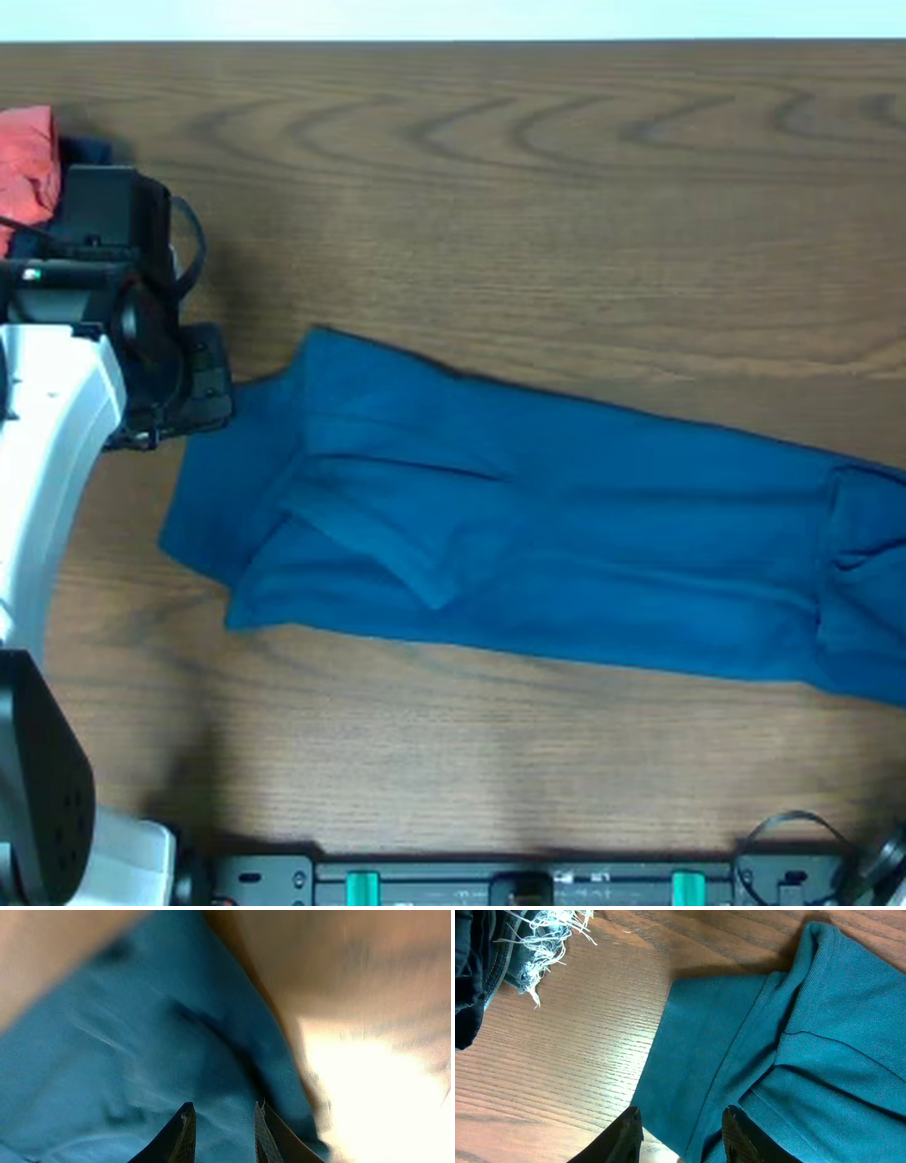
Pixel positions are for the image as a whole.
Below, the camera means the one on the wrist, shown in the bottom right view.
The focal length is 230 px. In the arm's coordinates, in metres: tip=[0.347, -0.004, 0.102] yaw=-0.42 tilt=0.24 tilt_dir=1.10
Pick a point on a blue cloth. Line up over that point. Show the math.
Blue cloth: at (807, 1015)
Where the gripper would land: (679, 1049)
Error right in the image ≈ 0.106 m
Error up in the image ≈ 0.031 m
Image right, in the arm's axes = (cos(yaw), sin(yaw)) = (cos(-0.42), sin(-0.42)) = (0.913, -0.408)
Image up, in the arm's axes = (-sin(yaw), cos(yaw)) = (0.408, 0.913)
Move = error right * image right + error up * image up = 0.106 * (0.913, -0.408) + 0.031 * (0.408, 0.913) = (0.109, -0.015) m
Goal = tip + move = (0.347, -0.004) + (0.109, -0.015) = (0.456, -0.019) m
Length of the move = sqrt(0.109^2 + (-0.015)^2) = 0.110 m
Already lined up (within 0.02 m)? 0.110 >= 0.02, so no
